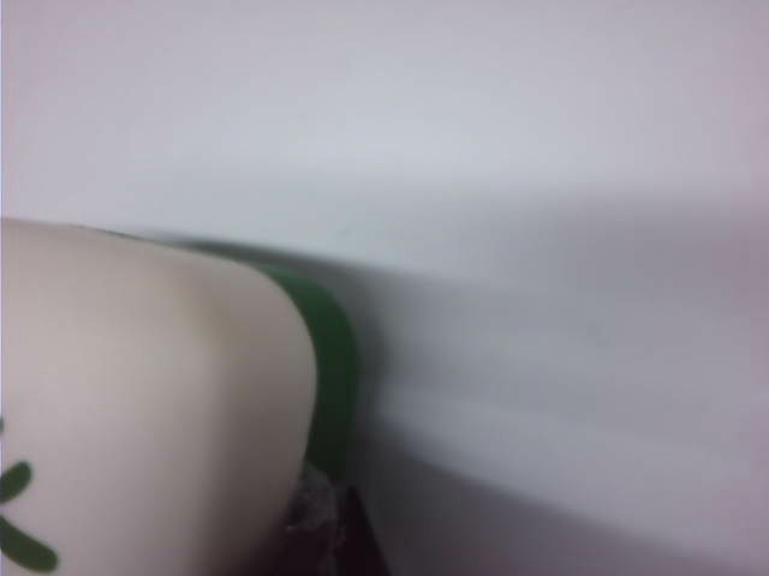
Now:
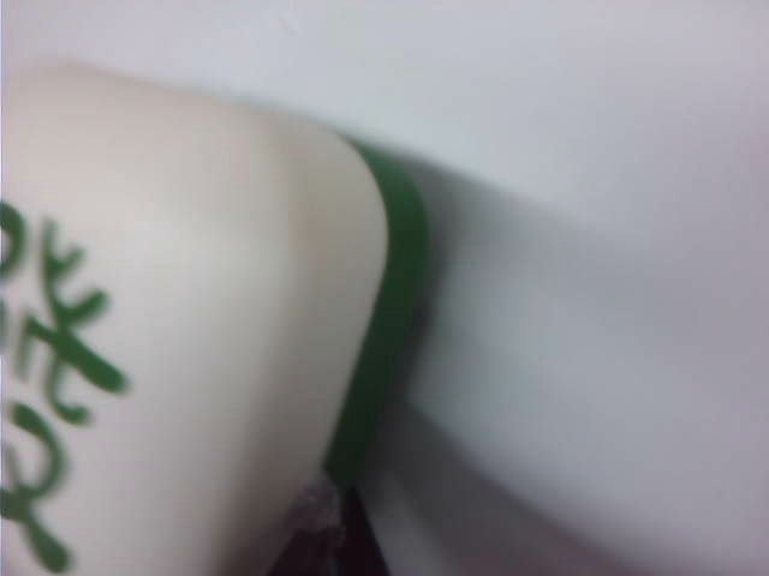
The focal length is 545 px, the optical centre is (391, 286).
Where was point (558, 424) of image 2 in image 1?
out of view
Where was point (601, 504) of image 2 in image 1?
out of view
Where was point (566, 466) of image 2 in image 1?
out of view
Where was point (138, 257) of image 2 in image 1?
out of view
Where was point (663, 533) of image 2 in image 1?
out of view
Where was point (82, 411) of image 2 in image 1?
out of view
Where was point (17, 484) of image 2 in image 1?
out of view
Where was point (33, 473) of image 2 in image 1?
out of view
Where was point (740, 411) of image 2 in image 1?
out of view
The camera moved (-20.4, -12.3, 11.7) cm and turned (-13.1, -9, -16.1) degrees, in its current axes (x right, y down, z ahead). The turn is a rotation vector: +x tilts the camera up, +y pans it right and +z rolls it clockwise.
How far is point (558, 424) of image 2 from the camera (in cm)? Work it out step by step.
In image 1: out of view, so can't triangulate
Depth by eye ≈ 11.5 cm
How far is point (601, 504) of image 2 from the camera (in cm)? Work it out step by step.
In image 1: out of view, so can't triangulate
Depth by eye ≈ 11.1 cm
